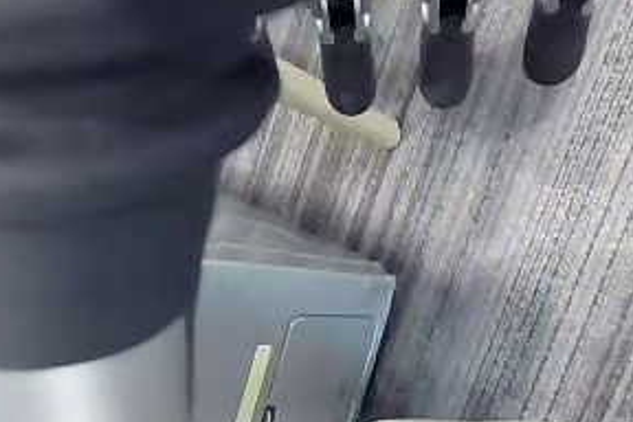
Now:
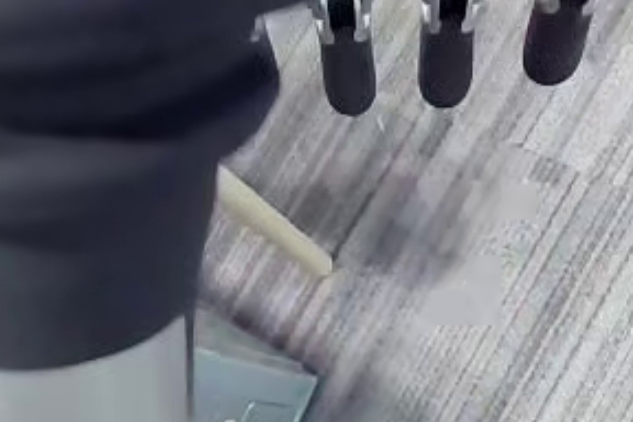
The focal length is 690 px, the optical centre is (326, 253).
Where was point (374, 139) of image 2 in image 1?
out of view
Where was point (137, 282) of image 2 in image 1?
on the gripper
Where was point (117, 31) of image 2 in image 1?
on the gripper
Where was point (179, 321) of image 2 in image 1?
on the gripper
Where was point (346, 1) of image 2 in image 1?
on the gripper
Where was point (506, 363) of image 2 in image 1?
out of view
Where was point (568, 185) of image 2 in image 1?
out of view
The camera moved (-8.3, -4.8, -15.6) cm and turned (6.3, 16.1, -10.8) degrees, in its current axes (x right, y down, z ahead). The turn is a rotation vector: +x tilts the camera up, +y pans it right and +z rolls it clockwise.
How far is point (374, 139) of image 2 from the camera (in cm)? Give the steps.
Same point in image 1: out of view, so can't triangulate
Depth ~ 69.6 cm
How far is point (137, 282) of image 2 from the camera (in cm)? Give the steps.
Same point in image 1: it moves with the camera, so can't triangulate
Depth ~ 6.5 cm
